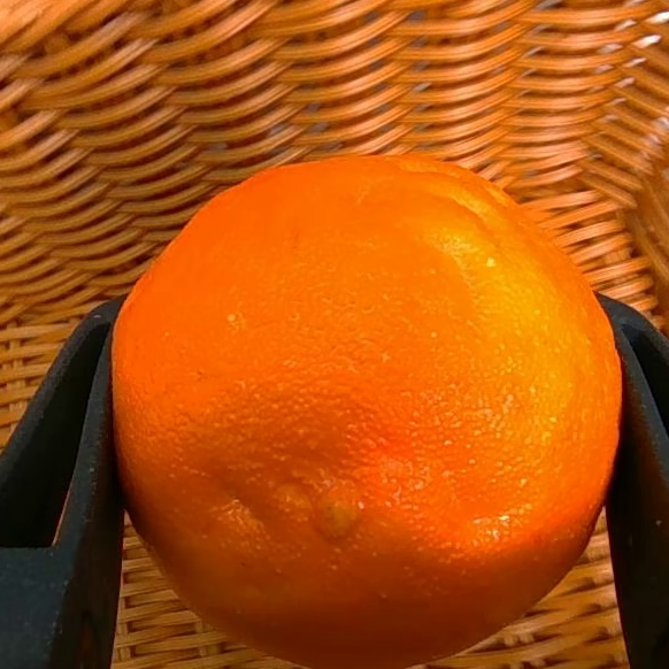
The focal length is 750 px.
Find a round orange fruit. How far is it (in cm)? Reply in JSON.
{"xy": [367, 362], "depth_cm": 8.5}
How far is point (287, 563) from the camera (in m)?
0.089
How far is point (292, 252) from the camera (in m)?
0.091
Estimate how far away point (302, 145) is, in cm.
17.3
